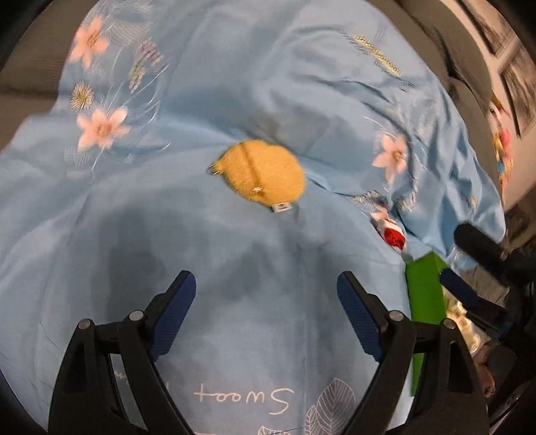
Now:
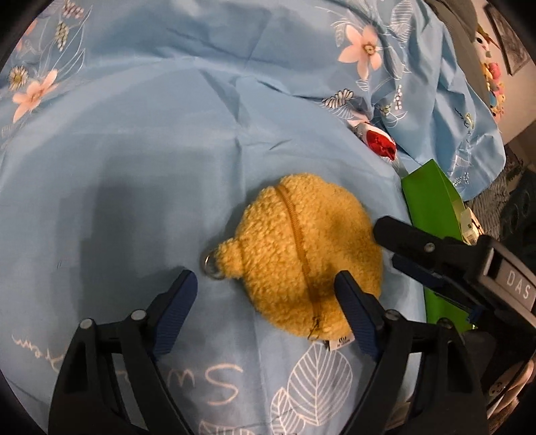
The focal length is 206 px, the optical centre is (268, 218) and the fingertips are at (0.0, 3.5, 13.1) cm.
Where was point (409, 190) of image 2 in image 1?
[411, 273]
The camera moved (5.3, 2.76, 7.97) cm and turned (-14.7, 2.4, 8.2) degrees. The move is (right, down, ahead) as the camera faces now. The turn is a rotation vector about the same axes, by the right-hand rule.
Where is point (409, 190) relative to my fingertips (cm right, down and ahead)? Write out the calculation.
In image 1: (411, 273)
Lens distortion: too large to triangulate
Depth by eye: about 26.1 cm
Right of the camera: about 21.8 cm
Down from the camera: about -4.4 cm
From the fingertips = (right, down, depth) - fingertips = (21.8, -4.4, 26.1) - (0.0, 3.5, 13.1) = (21.8, -7.9, 13.0) cm
Between the fingers? no
